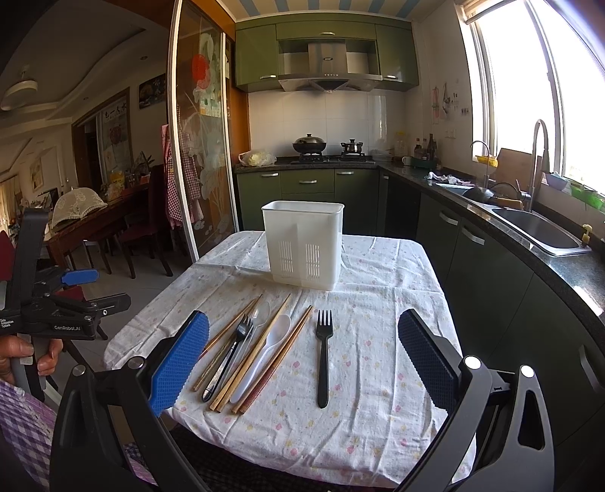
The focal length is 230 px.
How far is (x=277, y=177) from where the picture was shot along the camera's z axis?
1.975m

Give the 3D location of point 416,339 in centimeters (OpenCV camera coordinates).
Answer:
(5.2, 4.0, 8.9)

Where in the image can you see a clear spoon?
[260, 313]

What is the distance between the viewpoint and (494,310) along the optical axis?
49.8cm

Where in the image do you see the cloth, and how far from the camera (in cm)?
[378, 340], 32.1 cm

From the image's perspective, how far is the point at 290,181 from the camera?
1.987 m

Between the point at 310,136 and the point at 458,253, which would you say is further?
the point at 310,136

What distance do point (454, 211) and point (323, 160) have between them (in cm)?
147.6

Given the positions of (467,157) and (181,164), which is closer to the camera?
(181,164)

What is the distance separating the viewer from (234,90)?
5.990 feet

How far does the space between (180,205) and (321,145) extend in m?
1.409

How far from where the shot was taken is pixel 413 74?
1.558 meters

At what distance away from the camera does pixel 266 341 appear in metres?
0.330

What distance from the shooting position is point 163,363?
0.070 meters

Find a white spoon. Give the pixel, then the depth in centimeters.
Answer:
(267,348), 31.7 centimeters

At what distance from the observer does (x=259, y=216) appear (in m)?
2.157

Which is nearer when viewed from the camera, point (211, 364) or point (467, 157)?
point (211, 364)

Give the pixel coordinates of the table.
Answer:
(378, 435)

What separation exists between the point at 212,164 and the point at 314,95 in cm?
138.3

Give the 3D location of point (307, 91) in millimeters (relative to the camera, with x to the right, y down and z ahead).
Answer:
(70, -1681, 2069)

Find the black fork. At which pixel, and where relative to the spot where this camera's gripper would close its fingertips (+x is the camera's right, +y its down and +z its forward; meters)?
(323, 360), offset (0.030, 0.115, 0.167)

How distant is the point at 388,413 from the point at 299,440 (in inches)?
4.22

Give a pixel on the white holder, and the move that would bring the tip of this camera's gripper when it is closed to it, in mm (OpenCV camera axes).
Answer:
[304, 245], offset (7, -44, 286)
